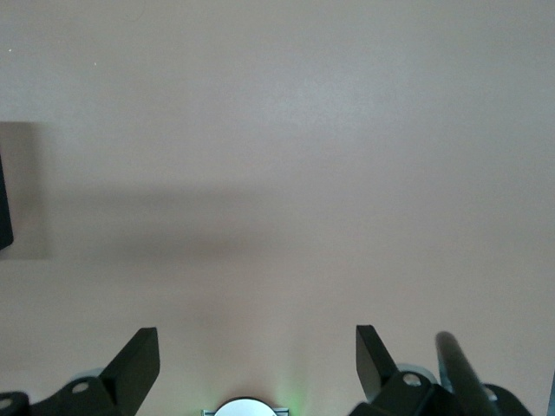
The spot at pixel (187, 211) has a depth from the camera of 628 millimetres.
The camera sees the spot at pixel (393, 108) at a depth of 600 millimetres.
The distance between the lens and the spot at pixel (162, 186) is 616 millimetres.
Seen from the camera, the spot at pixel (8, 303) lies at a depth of 656 millimetres.
